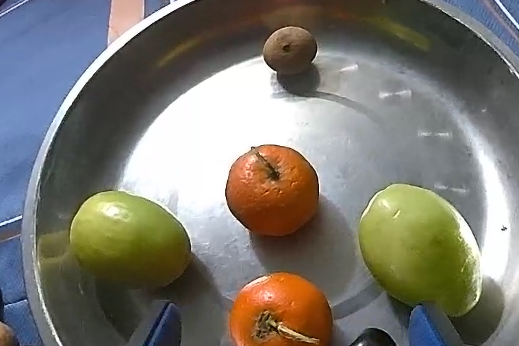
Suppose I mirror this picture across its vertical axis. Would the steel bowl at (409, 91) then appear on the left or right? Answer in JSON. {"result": "left"}
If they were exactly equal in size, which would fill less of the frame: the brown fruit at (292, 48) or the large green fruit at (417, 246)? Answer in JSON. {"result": "the brown fruit"}
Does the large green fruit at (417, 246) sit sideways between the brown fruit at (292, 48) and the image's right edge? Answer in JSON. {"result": "yes"}
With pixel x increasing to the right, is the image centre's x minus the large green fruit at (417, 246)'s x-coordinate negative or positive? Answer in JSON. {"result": "negative"}
